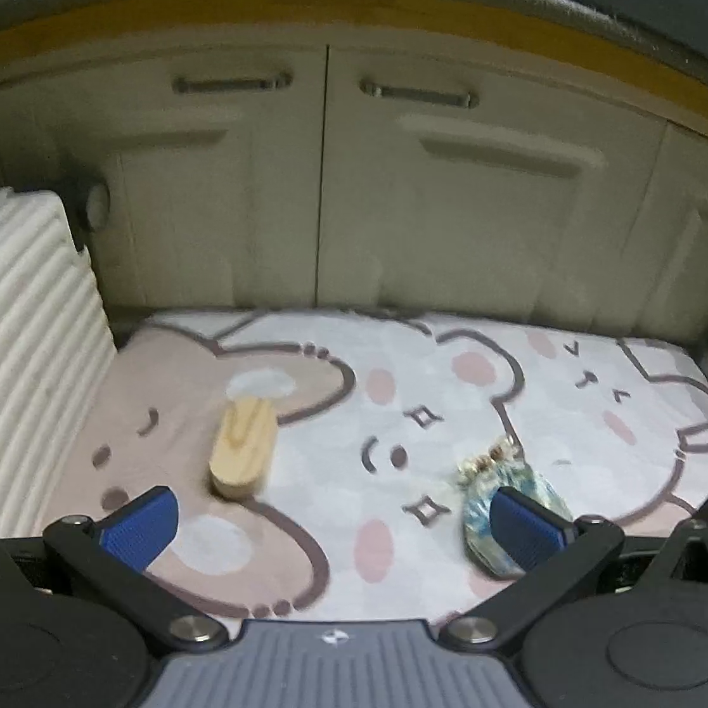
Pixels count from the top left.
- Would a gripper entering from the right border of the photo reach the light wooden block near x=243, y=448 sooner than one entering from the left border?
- No.
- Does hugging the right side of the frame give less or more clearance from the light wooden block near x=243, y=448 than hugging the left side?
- More.
